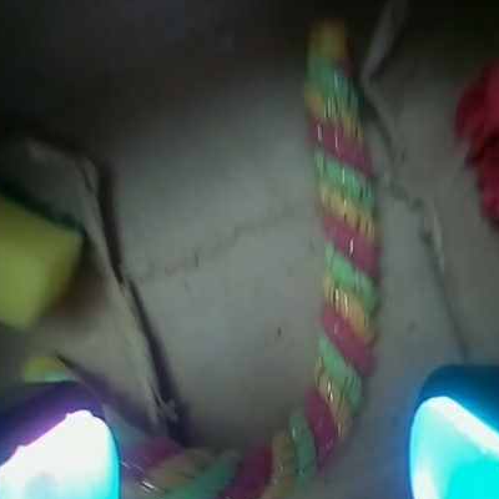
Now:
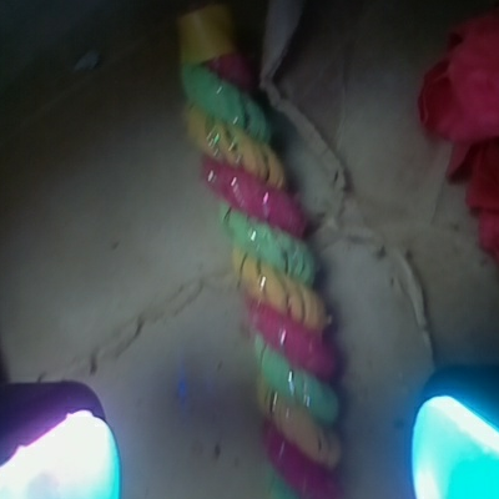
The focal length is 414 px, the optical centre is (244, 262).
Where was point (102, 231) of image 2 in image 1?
[216, 162]
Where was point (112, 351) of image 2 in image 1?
[211, 251]
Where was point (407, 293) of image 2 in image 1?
[429, 235]
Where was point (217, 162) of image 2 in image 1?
[323, 122]
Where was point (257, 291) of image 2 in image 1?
[335, 214]
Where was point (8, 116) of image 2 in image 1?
[154, 65]
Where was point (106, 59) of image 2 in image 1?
[239, 37]
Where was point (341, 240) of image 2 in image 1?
[389, 194]
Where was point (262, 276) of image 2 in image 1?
[341, 204]
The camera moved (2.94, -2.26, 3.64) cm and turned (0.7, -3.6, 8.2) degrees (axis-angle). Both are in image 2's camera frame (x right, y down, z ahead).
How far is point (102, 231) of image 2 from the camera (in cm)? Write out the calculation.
Same point in image 1: (216, 162)
Lens distortion: small
With the camera's turn undone = (216, 162) rotated by (-0.7, 3.6, -8.2) degrees = (228, 171)
Parallax in x = 228 − 102 = 126 px
Pixels from centre = 228 − 244 = -16 px
Depth = (focal length × move right − pixels from centre × move ahead) ÷ parallax = (414 × 2.94 − (-16) × 3.64) ÷ 126 = (1217.16 − (-58.24)) ÷ 126 = 1275.4 ÷ 126 = 10.1 cm
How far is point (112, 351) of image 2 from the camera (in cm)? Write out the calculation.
Same point in image 1: (211, 251)
Lens distortion: small
With the camera's turn undone = (211, 251) rotated by (-0.7, 3.6, -8.2) degrees = (236, 259)
Parallax in x = 236 − 112 = 124 px
Pixels from centre = 236 − 244 = -8 px
Depth = (focal length × move right − pixels from centre × move ahead) ÷ parallax = (414 × 2.94 − (-8) × 3.64) ÷ 124 = (1217.16 − (-29.12)) ÷ 124 = 1246.28 ÷ 124 = 10.1 cm
